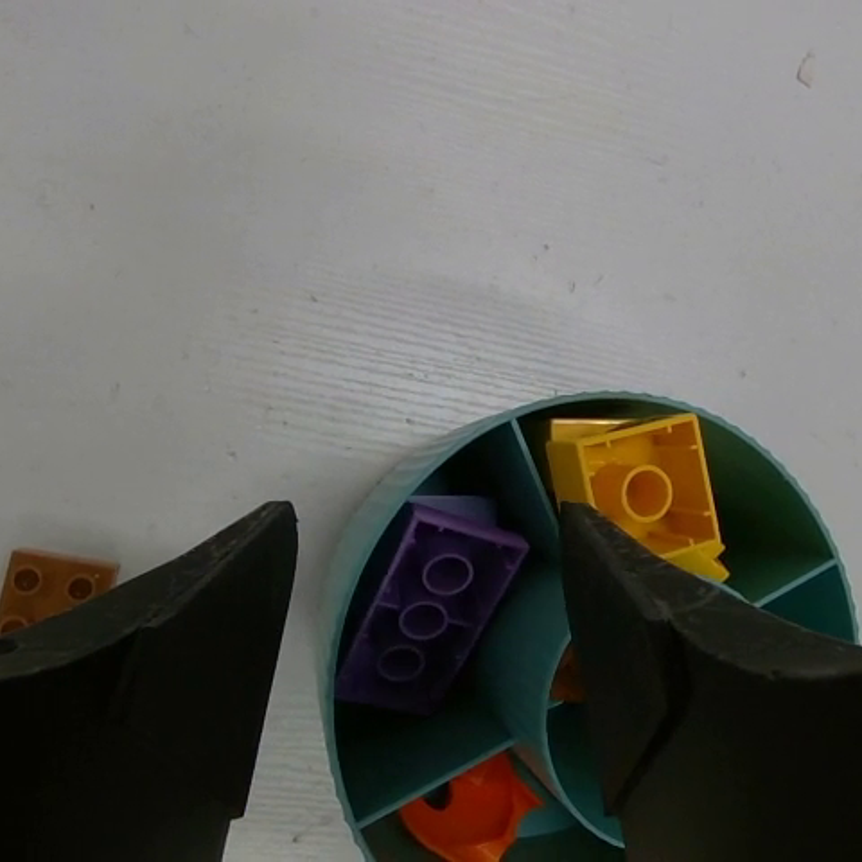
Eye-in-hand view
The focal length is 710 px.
The gap between the jaw tips and the purple brick at (451, 570) is about 3.6cm.
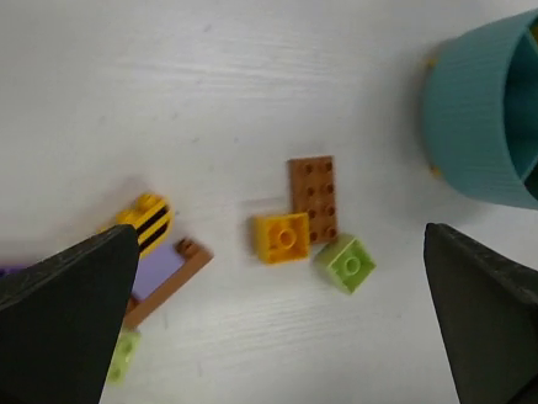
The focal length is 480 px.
The gap between the jaw tips and the teal divided bowl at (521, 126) is about 26.6cm.
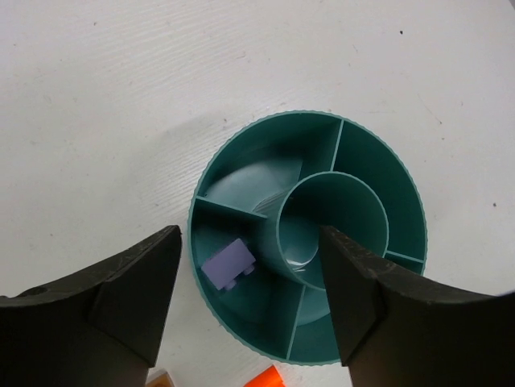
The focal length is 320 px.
The gap between the jaw tips and the purple brick is about 6.4cm.
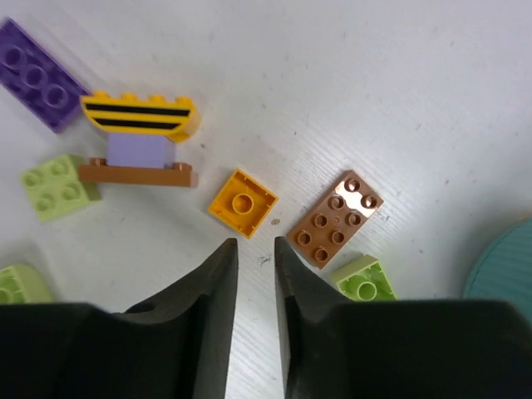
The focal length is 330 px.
The gap between the jaw tips and the yellow lego at (243, 204) is about 6.1cm.
